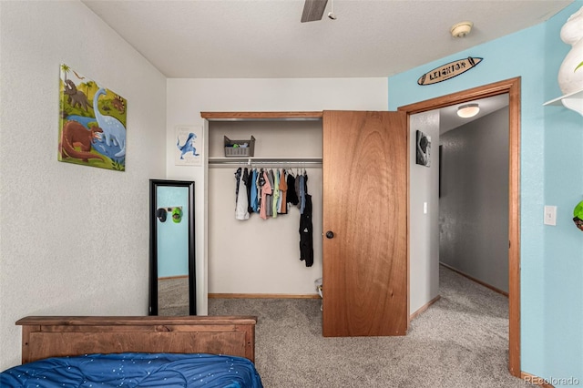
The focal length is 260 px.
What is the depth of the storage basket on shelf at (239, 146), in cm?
289.6
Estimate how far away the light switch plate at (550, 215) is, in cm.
166.3
